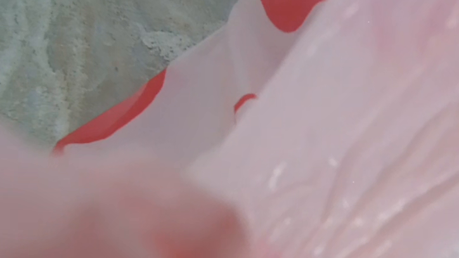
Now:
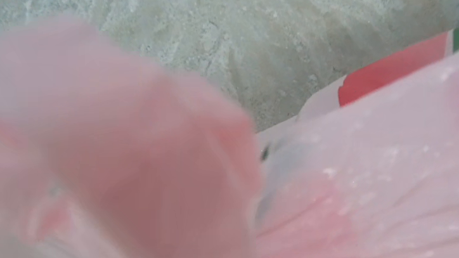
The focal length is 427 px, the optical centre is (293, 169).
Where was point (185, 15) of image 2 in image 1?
out of view
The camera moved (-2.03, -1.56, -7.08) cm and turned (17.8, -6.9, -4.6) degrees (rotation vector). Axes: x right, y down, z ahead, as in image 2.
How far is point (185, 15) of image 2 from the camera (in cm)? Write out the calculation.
Same point in image 1: out of view, so can't triangulate
Depth ≈ 31.9 cm
